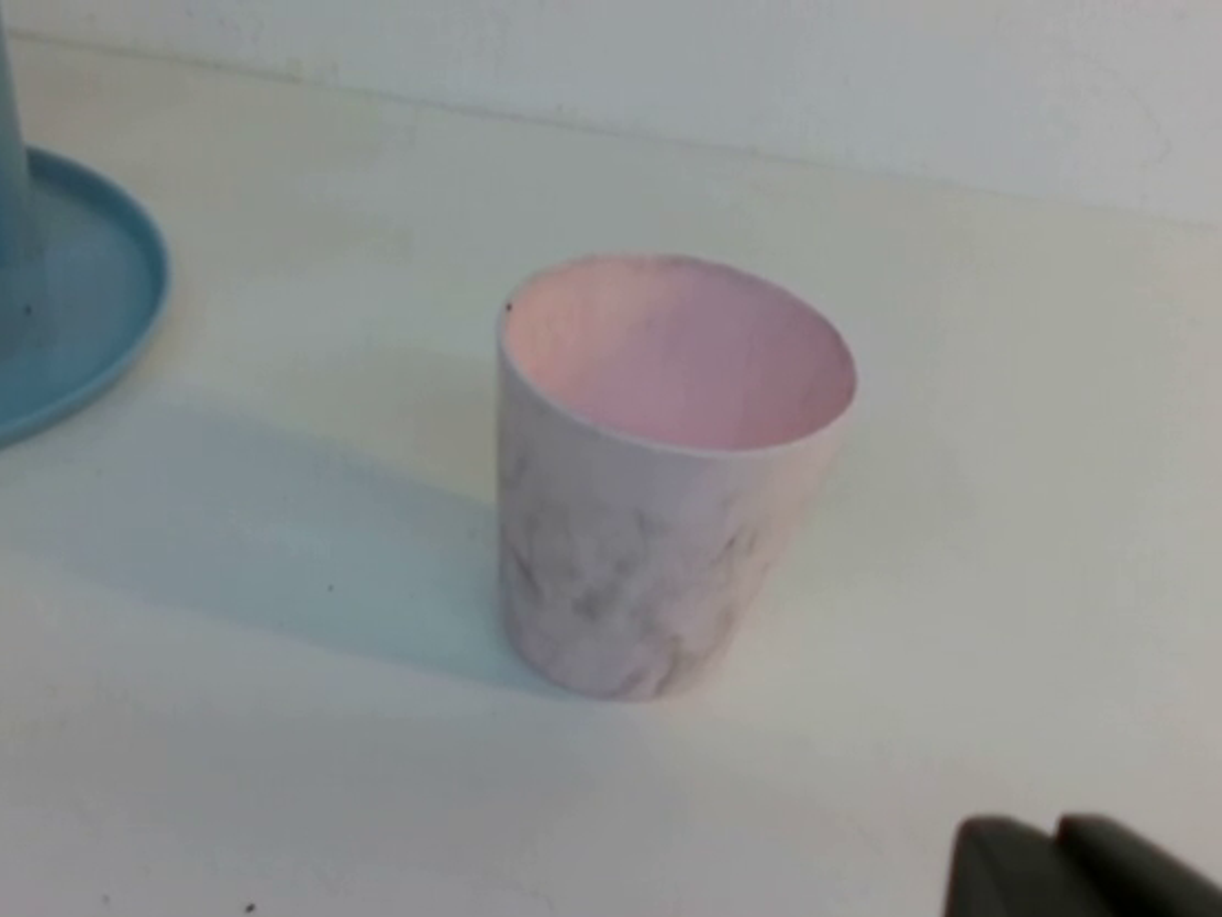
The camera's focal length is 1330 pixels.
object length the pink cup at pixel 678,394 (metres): 0.099
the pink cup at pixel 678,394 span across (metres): 0.067
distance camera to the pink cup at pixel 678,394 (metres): 0.326
